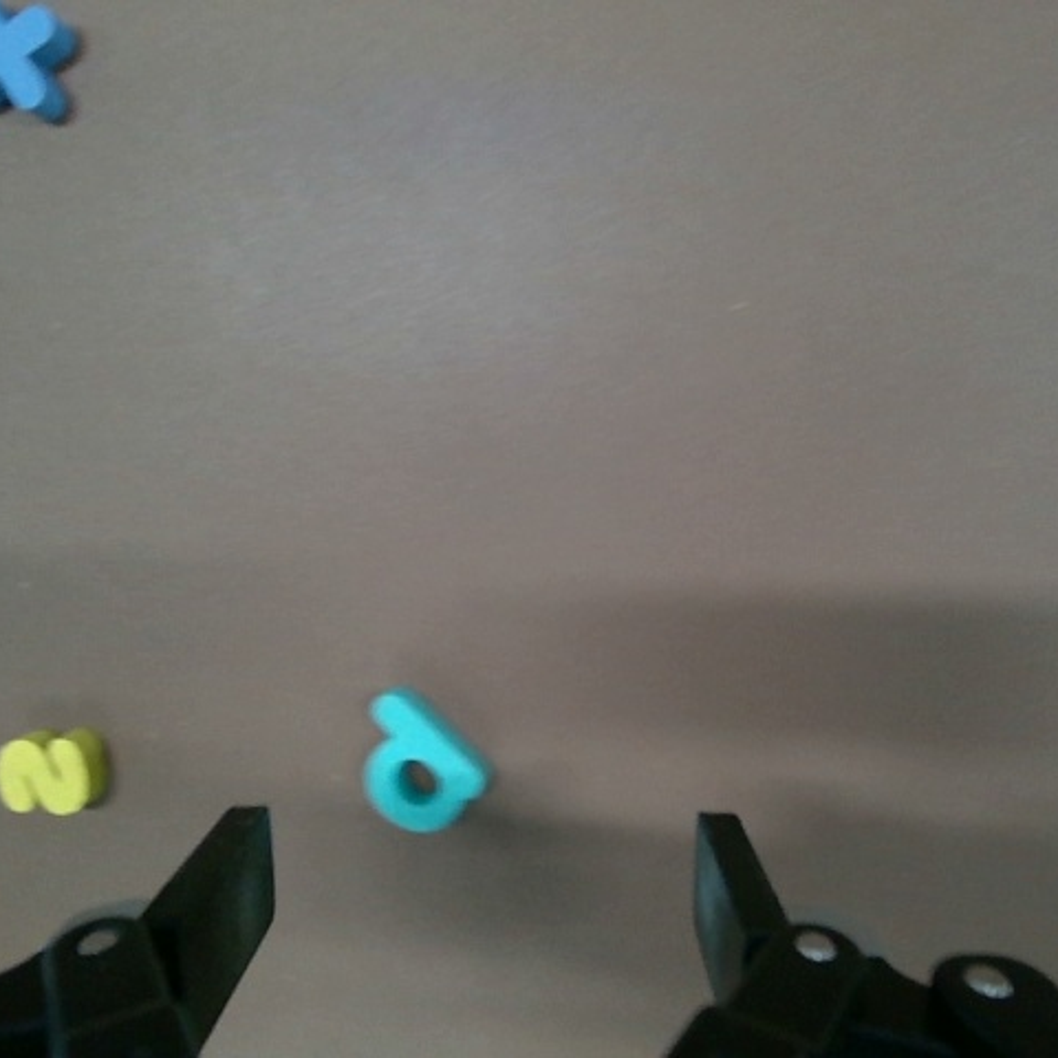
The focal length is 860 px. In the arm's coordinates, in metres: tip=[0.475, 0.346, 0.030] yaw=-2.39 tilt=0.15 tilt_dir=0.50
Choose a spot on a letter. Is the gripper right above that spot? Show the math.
Letter: at (417, 765)
Going straight down, the gripper lands at: (523, 769)
Error right in the image ≈ -0.025 m
Error up in the image ≈ 0.001 m
Image right, in the arm's axes = (cos(yaw), sin(yaw)) = (cos(-2.39), sin(-2.39)) = (-0.731, -0.683)
Image up, in the arm's axes = (-sin(yaw), cos(yaw)) = (0.683, -0.731)
Move = error right × image right + error up × image up = -0.025 × (-0.731, -0.683) + 0.001 × (0.683, -0.731) = (0.019, 0.016) m
Goal = tip + move = (0.475, 0.346) + (0.019, 0.016) = (0.494, 0.362) m
Length of the move = √(0.019² + 0.016²) = 0.025 m
Lined up (within 0.02 m)? 0.025 ≥ 0.02, so no
